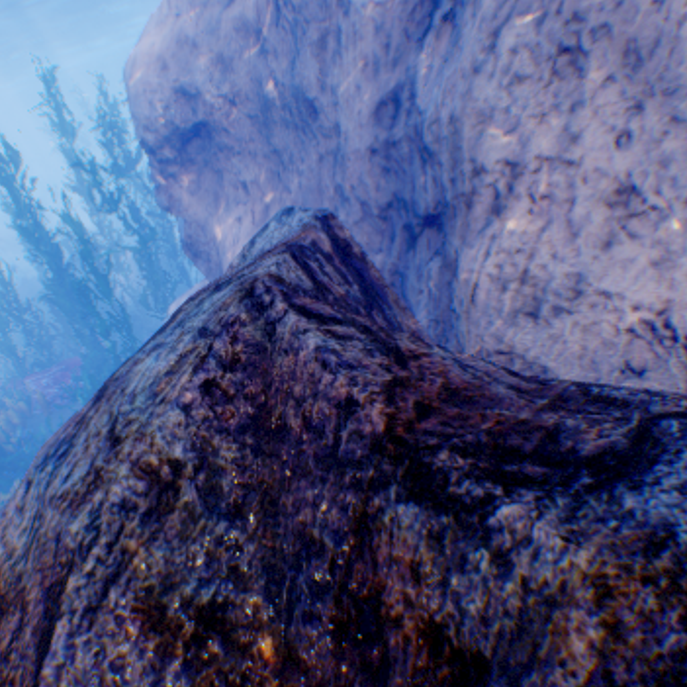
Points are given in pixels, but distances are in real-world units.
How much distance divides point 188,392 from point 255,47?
792 cm

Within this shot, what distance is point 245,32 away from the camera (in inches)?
351

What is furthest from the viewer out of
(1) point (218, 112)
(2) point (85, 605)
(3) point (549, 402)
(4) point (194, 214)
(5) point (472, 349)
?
(4) point (194, 214)

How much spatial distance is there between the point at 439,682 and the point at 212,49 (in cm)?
937

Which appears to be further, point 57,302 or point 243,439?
point 57,302

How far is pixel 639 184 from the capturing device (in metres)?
4.67

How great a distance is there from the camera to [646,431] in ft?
6.90

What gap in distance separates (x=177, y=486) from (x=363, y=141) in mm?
6012

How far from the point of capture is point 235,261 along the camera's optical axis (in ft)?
14.3

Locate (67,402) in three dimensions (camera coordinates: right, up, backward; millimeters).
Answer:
(-6570, -1391, -13965)

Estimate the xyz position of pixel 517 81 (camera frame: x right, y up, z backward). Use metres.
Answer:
(1.26, 1.97, -5.01)

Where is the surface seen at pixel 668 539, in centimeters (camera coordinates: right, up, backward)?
(69, -43, -149)

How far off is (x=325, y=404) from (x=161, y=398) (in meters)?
0.63

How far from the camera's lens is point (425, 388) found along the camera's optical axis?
2345 millimetres

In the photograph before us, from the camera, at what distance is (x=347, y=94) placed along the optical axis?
297 inches

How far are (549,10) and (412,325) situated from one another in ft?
8.82

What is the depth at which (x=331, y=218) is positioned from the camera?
3.99 meters

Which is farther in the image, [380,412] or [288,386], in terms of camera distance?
[288,386]

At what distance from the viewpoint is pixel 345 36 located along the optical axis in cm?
738

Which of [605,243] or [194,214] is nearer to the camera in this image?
[605,243]

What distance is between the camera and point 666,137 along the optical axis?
4.61 m

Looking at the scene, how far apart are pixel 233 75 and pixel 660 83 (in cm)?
621

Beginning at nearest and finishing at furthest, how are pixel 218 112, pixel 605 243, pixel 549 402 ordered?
pixel 549 402 → pixel 605 243 → pixel 218 112
